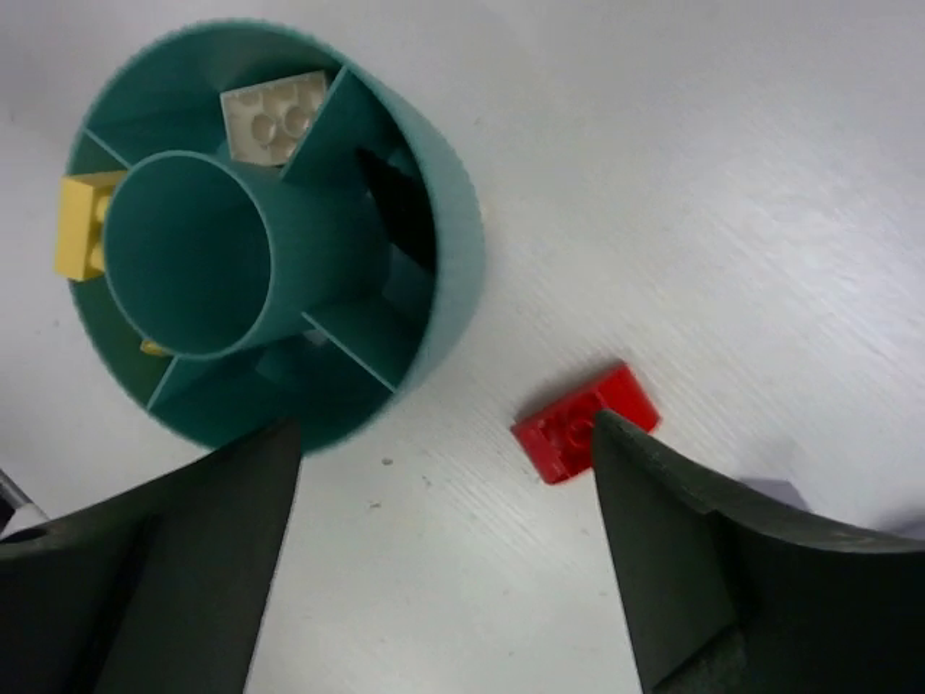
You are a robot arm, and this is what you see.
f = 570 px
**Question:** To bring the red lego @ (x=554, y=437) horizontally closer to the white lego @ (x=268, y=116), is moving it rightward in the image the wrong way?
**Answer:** yes

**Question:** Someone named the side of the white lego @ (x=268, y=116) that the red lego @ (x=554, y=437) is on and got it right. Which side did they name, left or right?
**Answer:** right

